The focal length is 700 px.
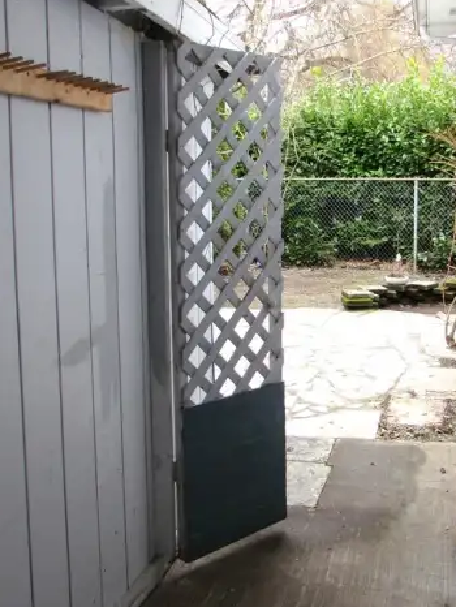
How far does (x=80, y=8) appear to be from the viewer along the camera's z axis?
7.15ft

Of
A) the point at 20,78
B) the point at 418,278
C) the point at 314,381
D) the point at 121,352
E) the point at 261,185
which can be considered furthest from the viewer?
the point at 418,278

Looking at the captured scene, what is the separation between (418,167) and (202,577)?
906 centimetres

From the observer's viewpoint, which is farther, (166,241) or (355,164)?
(355,164)

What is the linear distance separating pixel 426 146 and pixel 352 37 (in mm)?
3268

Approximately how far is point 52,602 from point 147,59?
6.25ft

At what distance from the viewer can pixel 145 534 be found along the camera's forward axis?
9.22 feet

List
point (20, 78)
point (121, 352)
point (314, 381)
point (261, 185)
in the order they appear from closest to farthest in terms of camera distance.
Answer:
1. point (20, 78)
2. point (121, 352)
3. point (261, 185)
4. point (314, 381)

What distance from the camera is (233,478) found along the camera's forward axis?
3.08 m

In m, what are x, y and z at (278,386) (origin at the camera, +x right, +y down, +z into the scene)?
(0.23, 0.38, 3.21)

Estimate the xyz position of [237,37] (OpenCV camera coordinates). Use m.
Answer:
(0.05, -1.31, 3.41)

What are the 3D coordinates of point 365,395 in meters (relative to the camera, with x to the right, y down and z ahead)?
(1.05, 0.70, 5.30)

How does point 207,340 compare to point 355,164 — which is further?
point 355,164

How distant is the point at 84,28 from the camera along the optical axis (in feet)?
7.27

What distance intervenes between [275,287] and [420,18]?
5.29m

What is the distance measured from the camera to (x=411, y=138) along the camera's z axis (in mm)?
10769

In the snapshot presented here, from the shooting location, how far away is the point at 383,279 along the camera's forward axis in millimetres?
9821

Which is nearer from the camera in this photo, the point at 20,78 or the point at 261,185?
the point at 20,78

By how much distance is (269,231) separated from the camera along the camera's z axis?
10.4 feet

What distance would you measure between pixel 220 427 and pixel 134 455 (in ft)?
1.45

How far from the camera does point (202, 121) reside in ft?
9.27

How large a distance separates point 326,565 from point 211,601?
52 cm

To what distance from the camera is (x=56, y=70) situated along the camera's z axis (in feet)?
6.65
